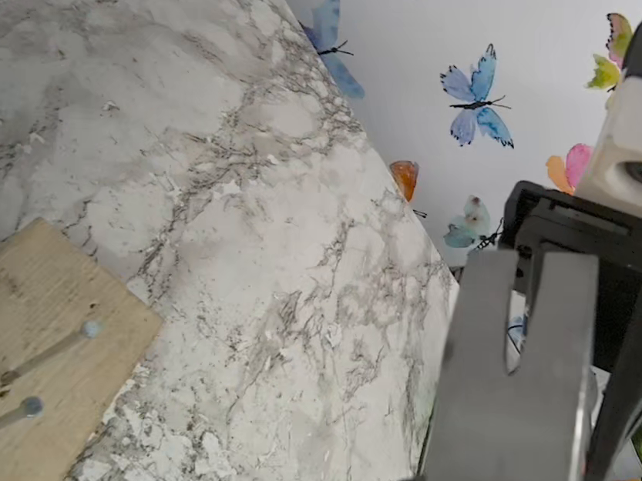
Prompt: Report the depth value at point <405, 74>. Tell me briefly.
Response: About 29 inches.

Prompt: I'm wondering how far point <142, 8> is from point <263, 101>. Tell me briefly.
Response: 5 inches

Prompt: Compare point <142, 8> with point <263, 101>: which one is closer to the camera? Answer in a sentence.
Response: Pretty sure it's point <142, 8>.

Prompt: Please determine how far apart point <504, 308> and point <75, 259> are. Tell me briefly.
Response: About 11 inches, straight-line.

